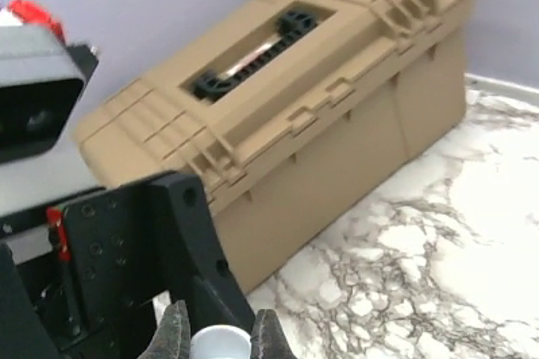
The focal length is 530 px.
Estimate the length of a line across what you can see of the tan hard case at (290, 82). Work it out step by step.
True span ≈ 26.9 cm
Edges: (233, 12), (374, 187)
Span in pixels = √((374 - 233)² + (187 - 12)²) = 225 px
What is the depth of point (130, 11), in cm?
63.6
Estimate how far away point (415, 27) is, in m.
0.53
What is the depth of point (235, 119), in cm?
50.0
